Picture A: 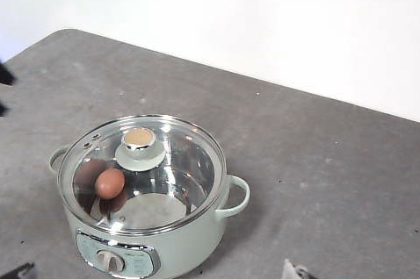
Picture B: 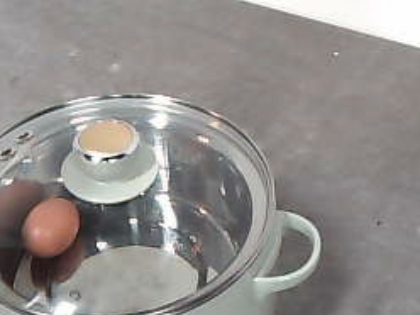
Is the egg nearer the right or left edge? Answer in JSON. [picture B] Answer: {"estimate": "left"}
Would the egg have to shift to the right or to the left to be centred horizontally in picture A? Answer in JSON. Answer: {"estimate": "right"}
